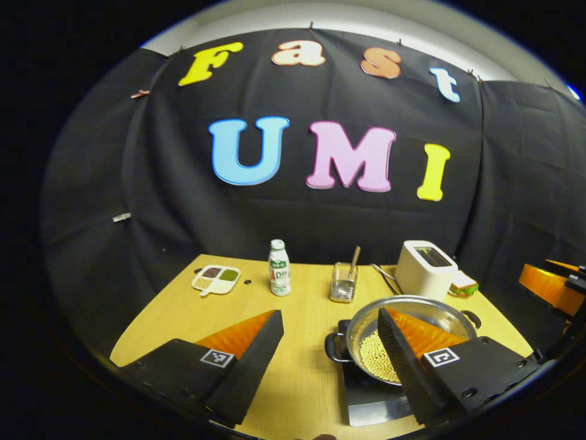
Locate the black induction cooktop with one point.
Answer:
(372,401)

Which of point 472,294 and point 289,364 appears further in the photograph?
point 472,294

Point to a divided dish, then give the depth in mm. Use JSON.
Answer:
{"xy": [217, 280], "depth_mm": 634}

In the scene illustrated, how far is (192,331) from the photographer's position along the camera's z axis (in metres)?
0.40

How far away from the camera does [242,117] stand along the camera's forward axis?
0.74 meters

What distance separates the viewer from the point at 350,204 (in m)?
0.84

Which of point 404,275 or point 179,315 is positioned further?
point 404,275

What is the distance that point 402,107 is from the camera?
2.309 ft

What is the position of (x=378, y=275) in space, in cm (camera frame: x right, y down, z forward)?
(32.2, 24.4, 67.6)

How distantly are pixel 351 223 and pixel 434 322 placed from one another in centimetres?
62.1

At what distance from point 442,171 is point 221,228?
3.826 feet

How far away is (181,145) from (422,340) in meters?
1.04

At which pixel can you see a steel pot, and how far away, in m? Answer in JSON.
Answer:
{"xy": [428, 305], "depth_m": 0.316}

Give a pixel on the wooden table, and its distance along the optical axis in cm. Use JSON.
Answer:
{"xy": [305, 367], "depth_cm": 30.4}

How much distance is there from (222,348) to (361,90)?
1042 millimetres

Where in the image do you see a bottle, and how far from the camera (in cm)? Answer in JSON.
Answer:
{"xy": [278, 267], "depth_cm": 56.0}

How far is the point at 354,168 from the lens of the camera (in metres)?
0.80

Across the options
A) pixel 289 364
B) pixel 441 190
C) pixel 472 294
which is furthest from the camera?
pixel 441 190

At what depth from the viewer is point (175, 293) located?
552 mm

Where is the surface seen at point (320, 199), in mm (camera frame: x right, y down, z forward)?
(116, -101, 841)

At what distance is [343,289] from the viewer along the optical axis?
54.6 cm

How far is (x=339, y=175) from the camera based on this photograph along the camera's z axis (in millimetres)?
805

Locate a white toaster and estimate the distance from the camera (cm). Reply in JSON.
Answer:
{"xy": [425, 269], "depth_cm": 44.0}
